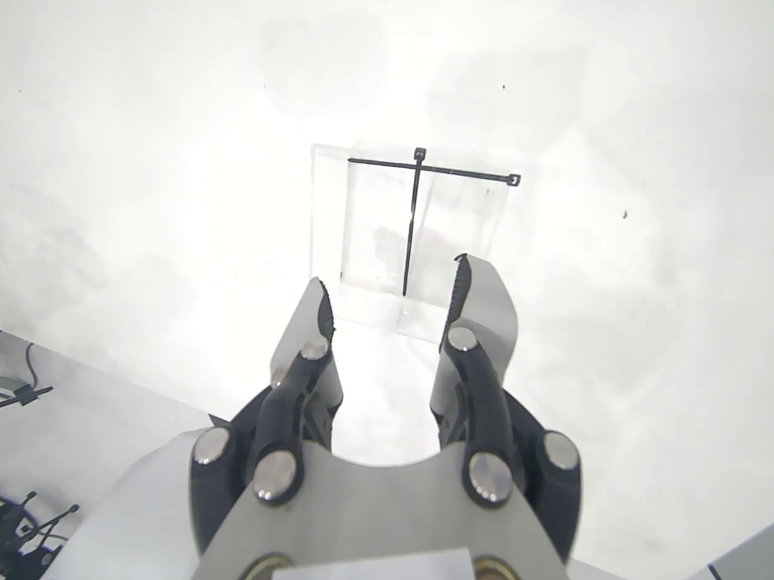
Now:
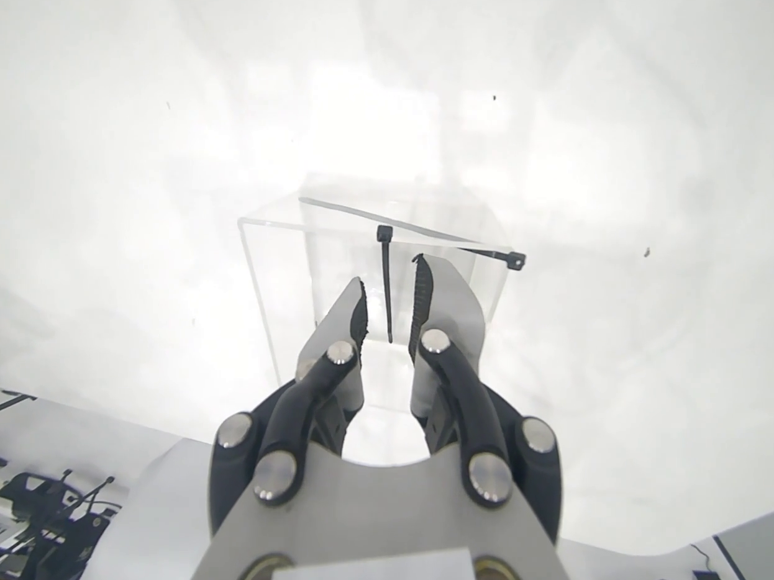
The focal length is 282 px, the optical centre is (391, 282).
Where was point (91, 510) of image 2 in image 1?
[43, 543]
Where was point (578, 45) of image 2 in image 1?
[561, 49]
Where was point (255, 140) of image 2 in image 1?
[323, 110]
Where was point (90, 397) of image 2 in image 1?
[114, 356]
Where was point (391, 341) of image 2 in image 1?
[405, 293]
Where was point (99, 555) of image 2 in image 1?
[72, 542]
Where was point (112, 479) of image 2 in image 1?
[76, 507]
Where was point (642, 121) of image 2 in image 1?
[610, 103]
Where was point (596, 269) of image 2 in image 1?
[584, 226]
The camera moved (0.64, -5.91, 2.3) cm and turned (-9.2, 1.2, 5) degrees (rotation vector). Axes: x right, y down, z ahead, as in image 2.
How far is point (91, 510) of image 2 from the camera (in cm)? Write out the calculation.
In image 1: (43, 543)
Lens distortion: too large to triangulate
Depth by eye ~ 269.9 cm
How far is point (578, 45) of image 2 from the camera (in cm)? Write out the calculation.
In image 1: (561, 49)
Lens distortion: small
With the camera's turn undone = (561, 49) rotated by (9.2, -1.2, -5) degrees = (555, -53)
Shift in y = -53 - 45 = -98 px
Pixels from centre = -53 - 282 = -335 px
Depth = (focal length * move down - pixels from centre * move ahead) / shift = (282 * (-5.91) - (-335) * 2.3) / (-98) = (-1666.62 - (-770.5)) / (-98) = -896.12 / (-98) = 9.1 cm
